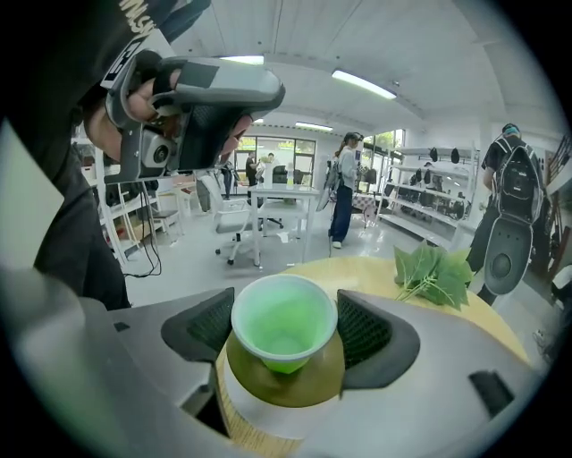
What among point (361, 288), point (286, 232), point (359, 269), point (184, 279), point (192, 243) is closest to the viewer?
point (361, 288)

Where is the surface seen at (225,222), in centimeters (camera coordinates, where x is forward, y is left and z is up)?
(118.3, 55.5, 3.5)

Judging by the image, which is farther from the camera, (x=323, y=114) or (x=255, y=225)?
(x=323, y=114)

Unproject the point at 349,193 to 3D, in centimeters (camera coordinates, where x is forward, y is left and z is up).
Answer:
(163.3, -82.2, 42.1)

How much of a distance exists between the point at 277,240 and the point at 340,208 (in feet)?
3.198

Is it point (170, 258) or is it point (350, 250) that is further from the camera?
point (350, 250)

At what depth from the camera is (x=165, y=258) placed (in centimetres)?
131.9

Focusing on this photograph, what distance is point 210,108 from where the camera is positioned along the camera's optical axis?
81 mm

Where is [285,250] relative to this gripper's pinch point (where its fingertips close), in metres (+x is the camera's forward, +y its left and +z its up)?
(1.599, -0.004, -0.254)

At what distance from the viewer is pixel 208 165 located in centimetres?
11.5

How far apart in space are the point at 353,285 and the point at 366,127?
5000 millimetres

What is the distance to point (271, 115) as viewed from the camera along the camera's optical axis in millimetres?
3214

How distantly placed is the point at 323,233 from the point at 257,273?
1345mm

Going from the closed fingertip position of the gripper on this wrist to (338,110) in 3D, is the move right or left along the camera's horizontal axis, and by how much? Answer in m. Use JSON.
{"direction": "right", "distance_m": 1.397}

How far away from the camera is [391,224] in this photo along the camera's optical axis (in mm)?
2775

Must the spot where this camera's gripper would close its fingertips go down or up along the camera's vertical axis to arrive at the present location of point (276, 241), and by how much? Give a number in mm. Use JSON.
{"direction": "down", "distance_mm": 170}

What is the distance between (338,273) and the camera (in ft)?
0.840

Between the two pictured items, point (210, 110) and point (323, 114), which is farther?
point (323, 114)

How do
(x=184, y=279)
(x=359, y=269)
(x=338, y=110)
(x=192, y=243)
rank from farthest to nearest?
(x=338, y=110) → (x=192, y=243) → (x=184, y=279) → (x=359, y=269)

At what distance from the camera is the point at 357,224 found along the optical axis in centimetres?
262.0

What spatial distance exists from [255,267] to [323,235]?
1.243 meters

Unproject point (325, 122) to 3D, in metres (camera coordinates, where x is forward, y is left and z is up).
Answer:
(3.437, -1.219, 3.145)

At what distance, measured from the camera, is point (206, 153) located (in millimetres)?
107

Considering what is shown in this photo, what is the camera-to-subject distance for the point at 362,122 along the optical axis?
3.155 meters

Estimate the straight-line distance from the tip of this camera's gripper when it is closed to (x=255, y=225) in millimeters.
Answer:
1143

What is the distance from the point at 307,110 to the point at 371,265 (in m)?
4.248

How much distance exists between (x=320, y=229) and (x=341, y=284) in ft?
7.161
